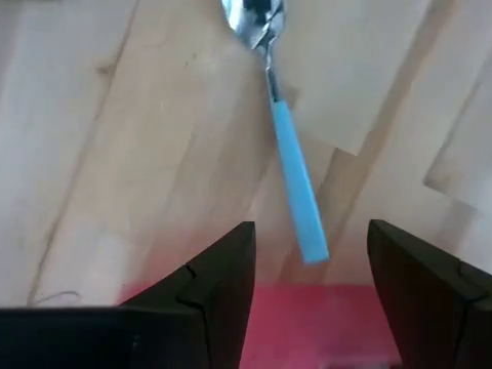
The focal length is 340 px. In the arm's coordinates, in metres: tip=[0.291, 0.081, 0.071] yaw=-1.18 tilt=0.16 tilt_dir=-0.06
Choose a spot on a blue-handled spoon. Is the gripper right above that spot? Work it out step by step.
Blue-handled spoon: pixel (289, 185)
Going straight down, the gripper lands at: (297, 187)
Offset right in the picture ~ -0.004 m
Offset up in the picture ~ 0.001 m
Picture right, in the arm's axes = (cos(yaw), sin(yaw)) = (cos(-1.18), sin(-1.18)) = (0.381, -0.925)
Picture up, in the arm's axes = (-sin(yaw), cos(yaw)) = (0.925, 0.381)
Move = offset right * picture right + offset up * picture up = -0.004 * (0.381, -0.925) + 0.001 * (0.925, 0.381) = (-0.001, 0.004) m
Goal = tip + move = (0.291, 0.081) + (-0.001, 0.004) = (0.290, 0.085) m
Length of the move = sqrt((-0.001)**2 + 0.004**2) = 0.004 m
Lined up (within 0.02 m)? 0.004 < 0.02, so yes
